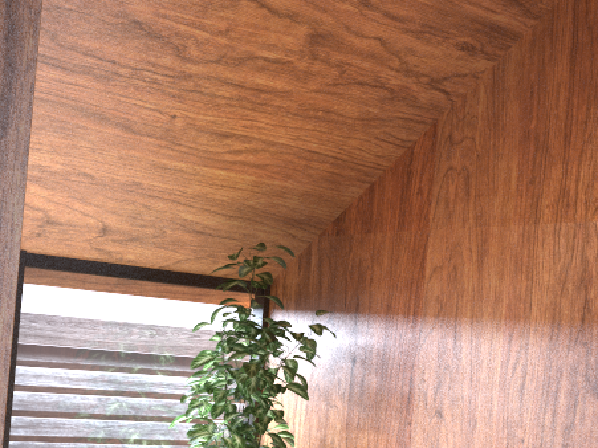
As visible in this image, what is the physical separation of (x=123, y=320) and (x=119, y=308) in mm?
53

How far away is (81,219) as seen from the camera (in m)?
4.50

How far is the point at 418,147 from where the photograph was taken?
4.55 meters

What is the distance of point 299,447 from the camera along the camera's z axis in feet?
16.1

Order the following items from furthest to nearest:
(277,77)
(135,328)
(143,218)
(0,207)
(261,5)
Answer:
1. (135,328)
2. (143,218)
3. (277,77)
4. (261,5)
5. (0,207)

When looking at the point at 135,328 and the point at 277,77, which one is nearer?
the point at 277,77

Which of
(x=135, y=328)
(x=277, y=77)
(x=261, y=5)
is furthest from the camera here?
(x=135, y=328)

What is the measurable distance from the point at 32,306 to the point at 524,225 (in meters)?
1.94

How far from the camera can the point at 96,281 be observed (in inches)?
189

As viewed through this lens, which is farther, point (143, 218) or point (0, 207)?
point (143, 218)

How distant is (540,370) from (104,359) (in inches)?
72.8

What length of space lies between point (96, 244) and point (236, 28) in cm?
127

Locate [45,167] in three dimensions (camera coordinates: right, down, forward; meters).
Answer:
(-0.89, -0.20, 4.18)

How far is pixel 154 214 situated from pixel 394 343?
106 cm

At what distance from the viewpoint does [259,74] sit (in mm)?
4026

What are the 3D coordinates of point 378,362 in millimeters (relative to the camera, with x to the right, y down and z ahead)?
(311, 541, 4567)

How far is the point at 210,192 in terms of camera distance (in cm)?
455

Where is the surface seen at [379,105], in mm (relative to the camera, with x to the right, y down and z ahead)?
(294, -427, 4328)

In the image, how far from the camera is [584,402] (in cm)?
371

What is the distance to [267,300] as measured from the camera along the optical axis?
5.24 meters

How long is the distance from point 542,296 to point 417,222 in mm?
729

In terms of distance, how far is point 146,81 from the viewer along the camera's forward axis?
12.9 ft

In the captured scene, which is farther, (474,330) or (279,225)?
(279,225)
